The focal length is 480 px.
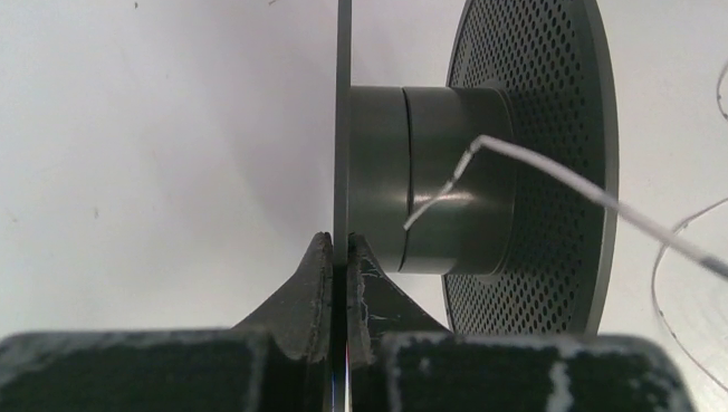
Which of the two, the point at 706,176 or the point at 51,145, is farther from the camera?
the point at 51,145

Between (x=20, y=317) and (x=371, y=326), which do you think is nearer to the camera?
(x=371, y=326)

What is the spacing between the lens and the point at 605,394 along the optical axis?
0.03 meters

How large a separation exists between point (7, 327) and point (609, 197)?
0.42 metres

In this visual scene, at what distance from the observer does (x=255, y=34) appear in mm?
384

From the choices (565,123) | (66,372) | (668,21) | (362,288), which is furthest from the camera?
(668,21)

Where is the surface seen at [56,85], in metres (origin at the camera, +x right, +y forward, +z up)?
(-0.264, 0.396, 0.103)

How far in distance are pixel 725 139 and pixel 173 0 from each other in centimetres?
43.5

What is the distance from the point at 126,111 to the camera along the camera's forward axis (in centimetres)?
38.4

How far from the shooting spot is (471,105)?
170 mm

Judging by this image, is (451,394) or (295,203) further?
(295,203)

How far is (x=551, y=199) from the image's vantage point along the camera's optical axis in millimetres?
143

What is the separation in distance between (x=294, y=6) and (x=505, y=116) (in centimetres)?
27.5

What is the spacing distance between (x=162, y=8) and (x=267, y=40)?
0.10 meters

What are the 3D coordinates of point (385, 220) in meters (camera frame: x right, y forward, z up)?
(0.007, 0.165, -0.005)

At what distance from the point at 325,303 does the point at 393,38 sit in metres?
0.32

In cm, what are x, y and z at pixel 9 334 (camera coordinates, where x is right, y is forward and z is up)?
(-27.1, 35.8, -9.8)

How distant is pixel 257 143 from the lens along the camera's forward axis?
36.6 cm

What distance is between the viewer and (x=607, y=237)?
0.391 ft

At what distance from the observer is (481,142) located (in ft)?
0.54

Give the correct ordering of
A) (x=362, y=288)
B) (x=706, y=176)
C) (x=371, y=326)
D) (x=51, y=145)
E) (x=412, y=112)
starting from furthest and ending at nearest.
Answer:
(x=51, y=145) → (x=706, y=176) → (x=412, y=112) → (x=362, y=288) → (x=371, y=326)

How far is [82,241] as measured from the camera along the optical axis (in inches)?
14.40

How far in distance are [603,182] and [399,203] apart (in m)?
0.07
